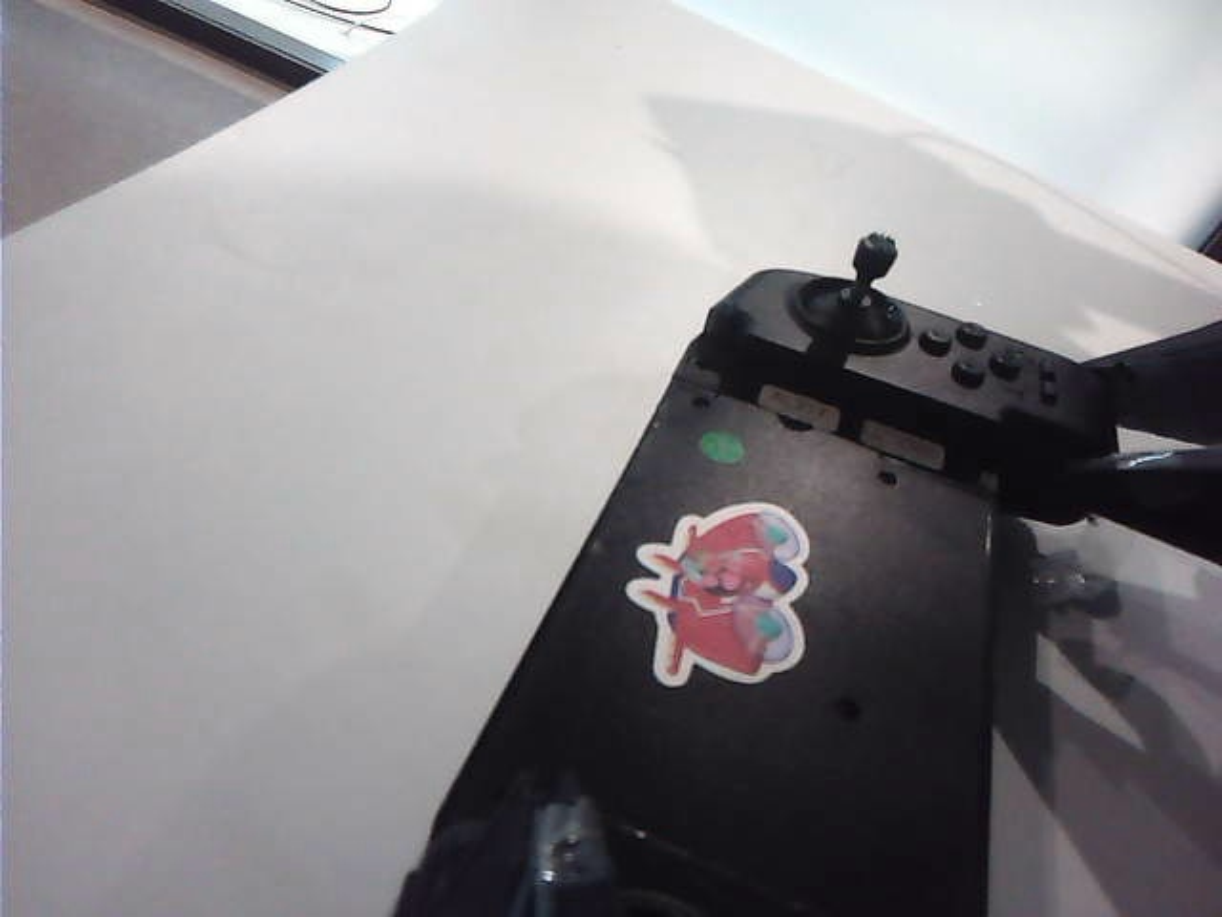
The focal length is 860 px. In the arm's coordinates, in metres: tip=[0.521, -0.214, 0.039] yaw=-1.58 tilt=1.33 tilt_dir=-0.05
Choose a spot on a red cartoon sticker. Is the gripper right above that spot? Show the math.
Red cartoon sticker: pixel (724, 591)
Where the gripper would land: below the image
Error right in the image ~ 0.033 m
Error up in the image ~ 0.062 m
Image right, in the arm's axes = (cos(yaw), sin(yaw)) = (cos(-1.58), sin(-1.58)) = (-0.009, -1.000)
Image up, in the arm's axes = (-sin(yaw), cos(yaw)) = (1.000, -0.009)
Move = error right * image right + error up * image up = 0.033 * (-0.009, -1.000) + 0.062 * (1.000, -0.009) = (0.062, -0.034) m
Goal = tip + move = (0.521, -0.214) + (0.062, -0.034) = (0.583, -0.248) m
Length of the move = sqrt(0.062**2 + (-0.034)**2) = 0.071 m
Lined up (within 0.02 m)? 0.071 >= 0.02, so no
